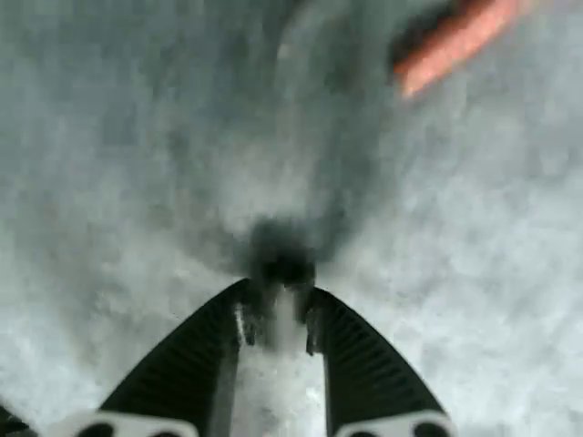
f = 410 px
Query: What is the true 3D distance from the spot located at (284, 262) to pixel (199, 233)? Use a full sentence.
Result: Going straight from the spot located at (284, 262) to pixel (199, 233) covers 0.027 meters.
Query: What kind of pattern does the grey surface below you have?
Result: It has a mottled pattern of lighter and darker grey patches.
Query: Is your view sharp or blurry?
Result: The view is blurry, with little fine detail visible.
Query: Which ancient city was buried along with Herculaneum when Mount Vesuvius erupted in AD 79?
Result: Pompeii was buried along with Herculaneum in that eruption.
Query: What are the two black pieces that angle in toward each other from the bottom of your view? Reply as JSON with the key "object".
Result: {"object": "gripper fingers"}
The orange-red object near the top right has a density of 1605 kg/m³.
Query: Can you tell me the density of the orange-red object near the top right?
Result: Its density is 1605 kg/m³.
